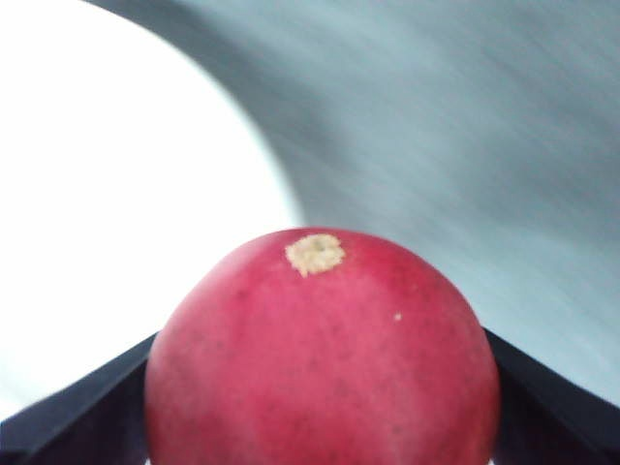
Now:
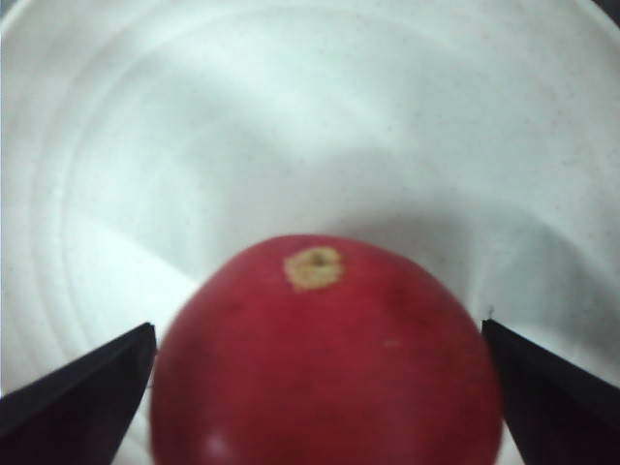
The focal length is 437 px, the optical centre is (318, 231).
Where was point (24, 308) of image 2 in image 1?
out of view
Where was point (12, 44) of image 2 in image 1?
out of view
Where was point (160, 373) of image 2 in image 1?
on the gripper
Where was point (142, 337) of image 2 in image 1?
on the gripper
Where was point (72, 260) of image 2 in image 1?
out of view
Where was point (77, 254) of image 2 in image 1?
out of view
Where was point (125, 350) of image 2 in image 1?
on the gripper
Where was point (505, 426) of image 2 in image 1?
on the gripper
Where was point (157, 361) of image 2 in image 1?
on the gripper
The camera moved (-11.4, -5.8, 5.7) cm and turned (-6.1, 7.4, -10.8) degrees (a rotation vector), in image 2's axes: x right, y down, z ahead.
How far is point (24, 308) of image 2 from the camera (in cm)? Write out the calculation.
Match in image 1: out of view, so can't triangulate
Estimated depth ≈ 13.8 cm
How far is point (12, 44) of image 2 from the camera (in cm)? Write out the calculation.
Match in image 1: out of view, so can't triangulate
Estimated depth ≈ 10.4 cm
